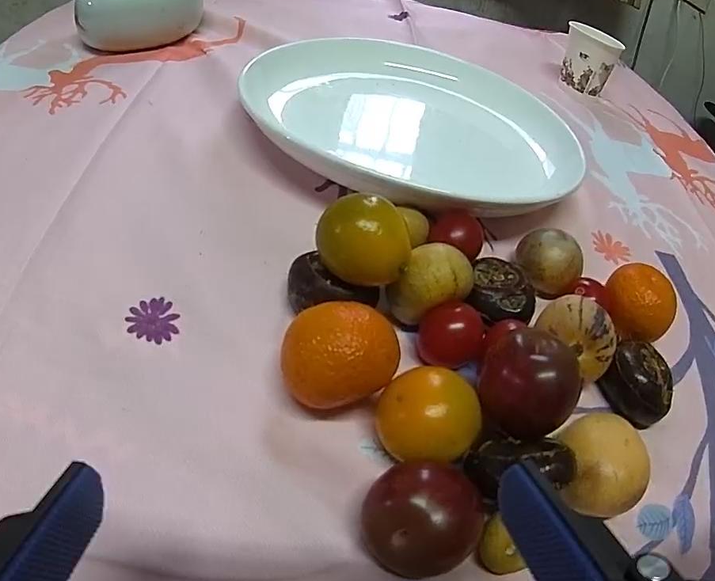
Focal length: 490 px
what depth is the spot at (299, 12) at
Measure in centimeters. Round it.

That's 52cm.

How far off is the spot at (388, 560) from whoever took this picture? Measure in centimeters. Round it.

14cm.

For this image, is the camera closer to the spot at (10, 265) or not, when compared with the spot at (536, 161)? Answer yes or no.

Yes

How much further away from here is the spot at (371, 354) than the spot at (228, 548)? Measure in centimeters. Round it.

Approximately 3cm.

